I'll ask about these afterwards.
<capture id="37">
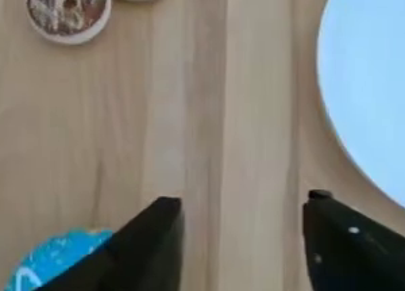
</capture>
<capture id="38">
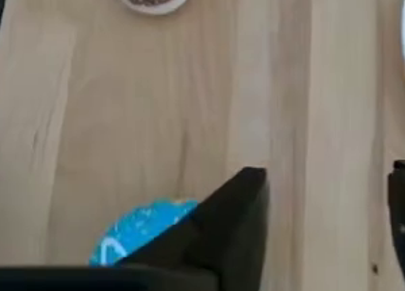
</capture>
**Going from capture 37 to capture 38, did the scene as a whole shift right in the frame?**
yes

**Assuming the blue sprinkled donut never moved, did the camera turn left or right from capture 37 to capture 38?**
left

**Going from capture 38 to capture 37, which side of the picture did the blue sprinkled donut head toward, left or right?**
left

